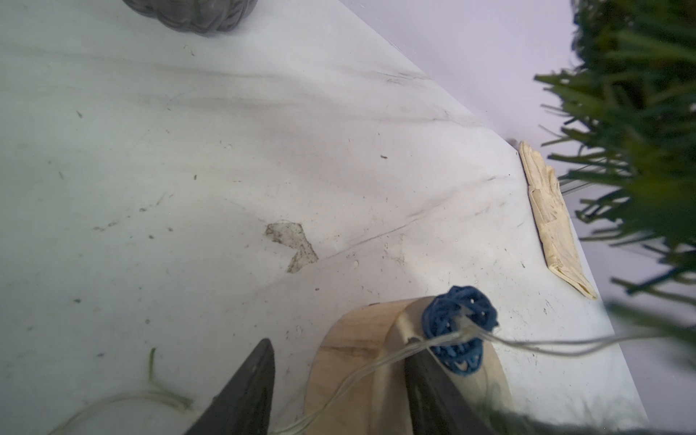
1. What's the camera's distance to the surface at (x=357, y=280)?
From where the picture was taken, the surface at (x=357, y=280) is about 15.8 cm away.
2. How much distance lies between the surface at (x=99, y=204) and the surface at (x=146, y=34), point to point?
As the crow flies, the surface at (x=99, y=204) to the surface at (x=146, y=34) is 9.8 cm.
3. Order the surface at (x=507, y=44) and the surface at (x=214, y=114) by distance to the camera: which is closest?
Of the surface at (x=214, y=114) and the surface at (x=507, y=44), the one nearer the lens is the surface at (x=214, y=114).
